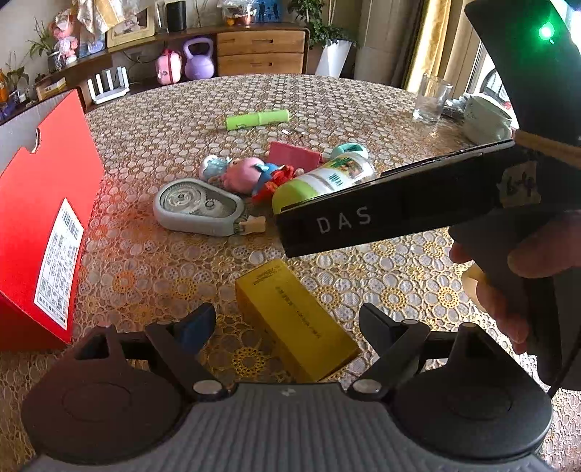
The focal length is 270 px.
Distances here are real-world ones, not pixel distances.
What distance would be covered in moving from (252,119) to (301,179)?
0.173 metres

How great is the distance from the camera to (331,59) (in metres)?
1.362

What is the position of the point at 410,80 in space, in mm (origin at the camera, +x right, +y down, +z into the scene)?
(715, -941, 1264)

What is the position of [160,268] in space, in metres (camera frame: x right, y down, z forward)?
(-0.092, 0.019, 0.182)

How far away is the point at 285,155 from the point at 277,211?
8.2 centimetres

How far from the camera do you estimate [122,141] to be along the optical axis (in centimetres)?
29.7

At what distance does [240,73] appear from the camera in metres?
1.321

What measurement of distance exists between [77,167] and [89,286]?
11.1 cm

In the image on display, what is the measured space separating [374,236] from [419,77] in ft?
5.479

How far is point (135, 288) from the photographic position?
0.170m

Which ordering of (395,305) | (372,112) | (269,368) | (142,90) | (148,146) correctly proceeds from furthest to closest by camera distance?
(142,90) > (372,112) > (148,146) > (395,305) > (269,368)

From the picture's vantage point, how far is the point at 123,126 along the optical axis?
325mm

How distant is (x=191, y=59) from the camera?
1.197 metres

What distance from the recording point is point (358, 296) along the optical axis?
0.179 metres

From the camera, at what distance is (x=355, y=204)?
9.5 cm

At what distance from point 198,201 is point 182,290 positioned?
0.244ft

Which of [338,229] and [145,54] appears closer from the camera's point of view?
[338,229]

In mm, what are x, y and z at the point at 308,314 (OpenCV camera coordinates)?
(10, 37, 134)

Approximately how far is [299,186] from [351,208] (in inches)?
3.35

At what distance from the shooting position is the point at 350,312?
171 mm

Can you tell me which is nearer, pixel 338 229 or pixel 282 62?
pixel 338 229

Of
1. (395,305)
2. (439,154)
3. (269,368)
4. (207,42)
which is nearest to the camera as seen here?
(269,368)

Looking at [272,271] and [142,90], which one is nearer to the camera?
[272,271]
